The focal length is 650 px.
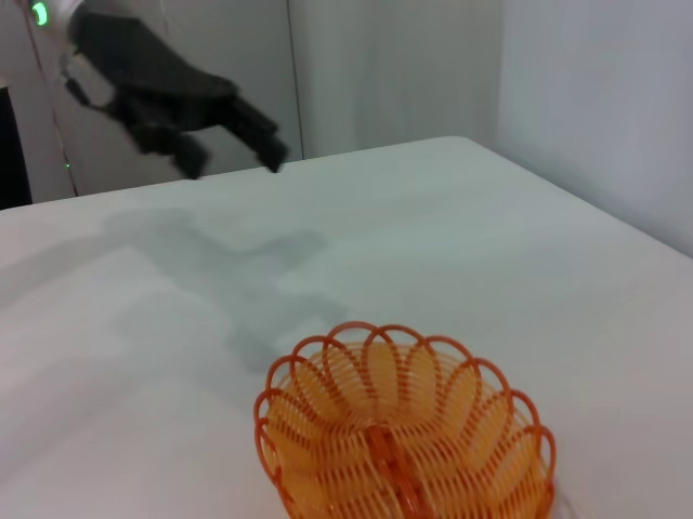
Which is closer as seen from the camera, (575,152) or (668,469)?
(668,469)

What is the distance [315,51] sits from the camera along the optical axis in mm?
1732

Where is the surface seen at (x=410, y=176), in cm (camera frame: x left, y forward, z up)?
(-6.8, 78.1, 10.1)

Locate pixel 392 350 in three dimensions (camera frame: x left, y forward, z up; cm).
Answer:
(-2.4, 40.9, -5.6)

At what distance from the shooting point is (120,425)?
1.372ft

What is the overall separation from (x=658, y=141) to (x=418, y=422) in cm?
40.6

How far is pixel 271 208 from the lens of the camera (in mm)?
710

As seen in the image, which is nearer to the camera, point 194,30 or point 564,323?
point 564,323

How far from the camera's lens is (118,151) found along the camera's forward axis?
75.22 inches

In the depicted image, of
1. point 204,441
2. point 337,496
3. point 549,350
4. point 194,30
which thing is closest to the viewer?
point 337,496

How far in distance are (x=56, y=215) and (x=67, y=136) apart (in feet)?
4.249

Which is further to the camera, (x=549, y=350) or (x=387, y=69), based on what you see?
(x=387, y=69)

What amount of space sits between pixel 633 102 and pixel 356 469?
0.479 m

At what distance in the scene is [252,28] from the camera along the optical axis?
72.83 inches

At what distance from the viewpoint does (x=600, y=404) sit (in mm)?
424

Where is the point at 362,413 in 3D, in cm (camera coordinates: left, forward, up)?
(-0.5, 38.5, -8.9)

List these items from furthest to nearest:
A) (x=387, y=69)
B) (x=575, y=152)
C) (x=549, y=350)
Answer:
(x=387, y=69), (x=575, y=152), (x=549, y=350)

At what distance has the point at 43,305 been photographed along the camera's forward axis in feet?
1.795

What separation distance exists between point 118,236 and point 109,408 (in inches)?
10.46

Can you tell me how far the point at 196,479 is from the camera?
377mm

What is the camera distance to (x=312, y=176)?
0.790 m

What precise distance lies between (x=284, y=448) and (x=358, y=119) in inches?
50.25

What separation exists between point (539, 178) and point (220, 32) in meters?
1.335
